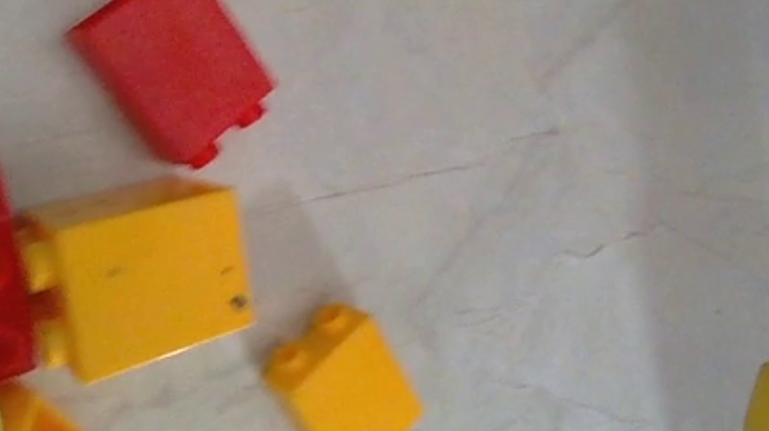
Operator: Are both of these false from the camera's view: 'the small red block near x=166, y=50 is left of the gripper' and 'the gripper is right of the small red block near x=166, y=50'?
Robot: No.
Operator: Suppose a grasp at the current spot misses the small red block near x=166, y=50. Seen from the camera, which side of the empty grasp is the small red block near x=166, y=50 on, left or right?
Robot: Left.
